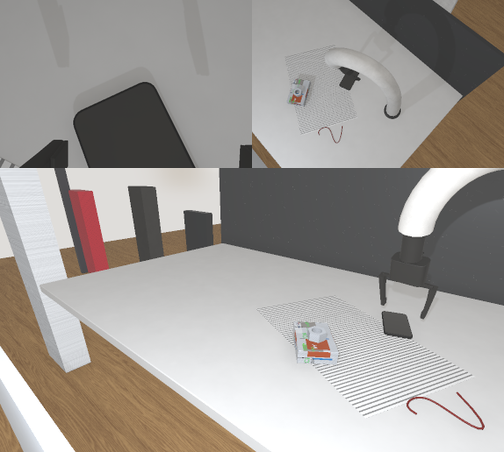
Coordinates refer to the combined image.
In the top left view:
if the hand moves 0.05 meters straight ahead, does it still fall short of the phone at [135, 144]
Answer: Nope.
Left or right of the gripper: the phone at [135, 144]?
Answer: Left.
